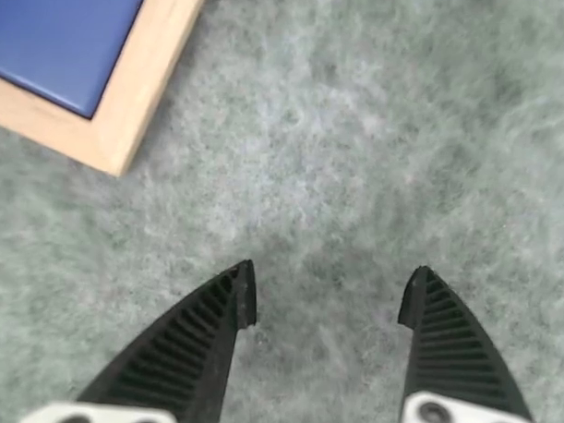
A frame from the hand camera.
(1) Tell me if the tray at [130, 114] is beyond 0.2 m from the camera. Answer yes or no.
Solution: No
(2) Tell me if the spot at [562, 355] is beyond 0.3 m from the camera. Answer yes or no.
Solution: No
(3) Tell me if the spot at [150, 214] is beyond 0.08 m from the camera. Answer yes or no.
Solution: Yes
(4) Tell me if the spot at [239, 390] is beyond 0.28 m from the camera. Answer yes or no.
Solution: No
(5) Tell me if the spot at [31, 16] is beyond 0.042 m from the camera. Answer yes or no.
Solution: Yes
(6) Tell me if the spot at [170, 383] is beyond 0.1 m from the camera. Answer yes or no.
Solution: No
